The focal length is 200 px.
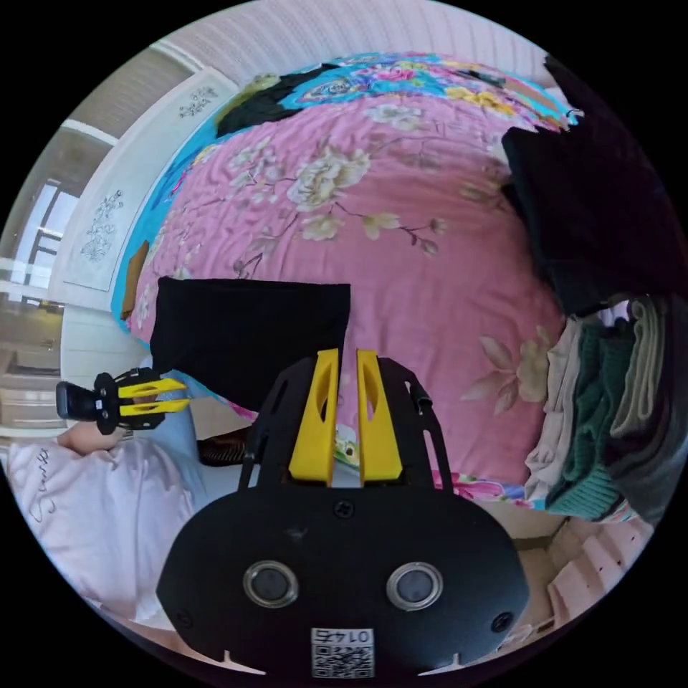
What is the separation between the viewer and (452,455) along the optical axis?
0.19 m
